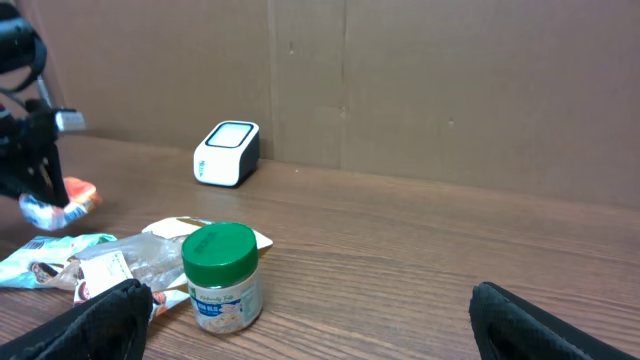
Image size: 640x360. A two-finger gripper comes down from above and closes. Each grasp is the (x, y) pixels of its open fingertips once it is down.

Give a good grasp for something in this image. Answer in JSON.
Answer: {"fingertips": [[173, 280], [269, 260]]}

